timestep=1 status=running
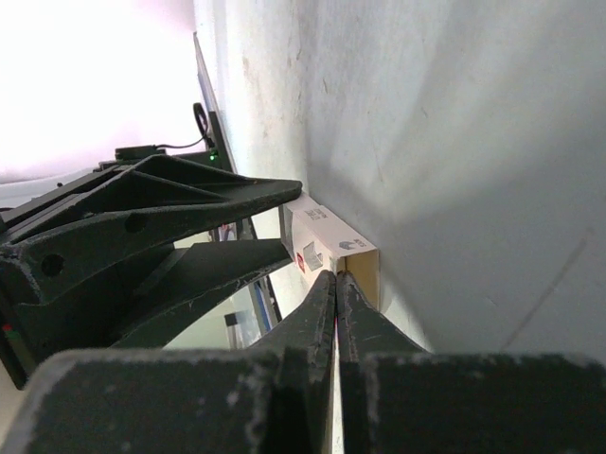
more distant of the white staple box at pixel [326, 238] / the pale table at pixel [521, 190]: The white staple box
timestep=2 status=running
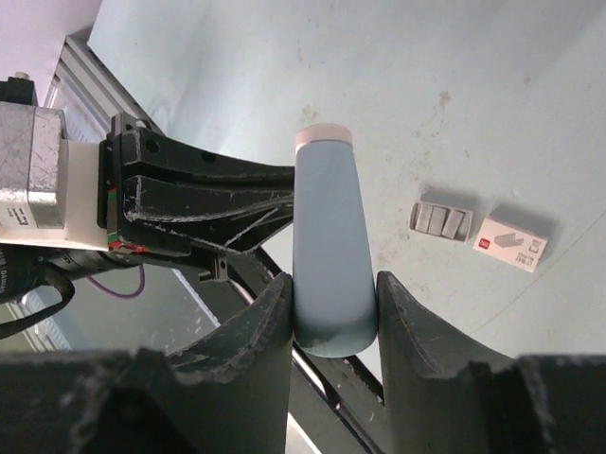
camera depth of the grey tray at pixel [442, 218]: 37.2 cm
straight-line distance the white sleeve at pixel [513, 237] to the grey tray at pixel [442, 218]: 6.5 cm
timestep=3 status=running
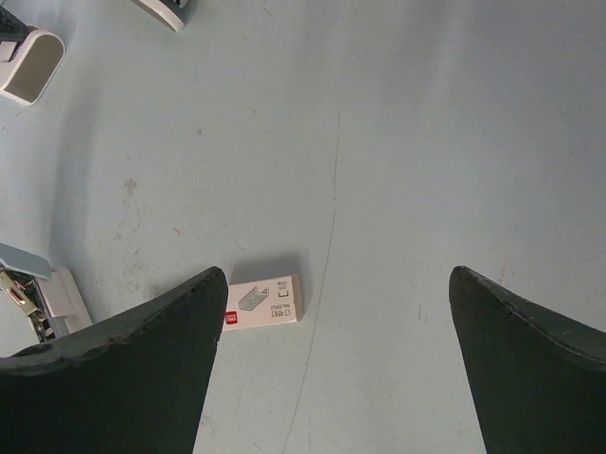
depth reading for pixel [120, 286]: 32.7 cm
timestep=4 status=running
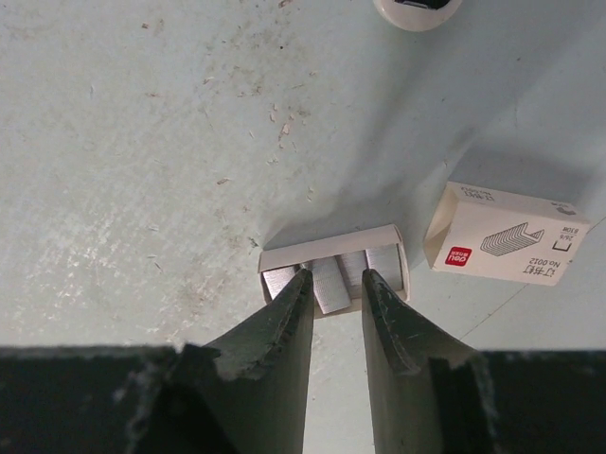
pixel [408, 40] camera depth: 12.5 cm
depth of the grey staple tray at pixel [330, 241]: 15.8 cm
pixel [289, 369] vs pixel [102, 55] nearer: Pixel [289, 369]
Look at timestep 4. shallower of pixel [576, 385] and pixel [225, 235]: Pixel [576, 385]
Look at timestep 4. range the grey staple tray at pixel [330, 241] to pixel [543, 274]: 8.5 cm
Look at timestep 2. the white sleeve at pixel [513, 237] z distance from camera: 33.7 cm
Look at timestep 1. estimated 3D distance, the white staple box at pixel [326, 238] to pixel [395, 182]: 4.2 cm
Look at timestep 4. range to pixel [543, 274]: 15.3 cm
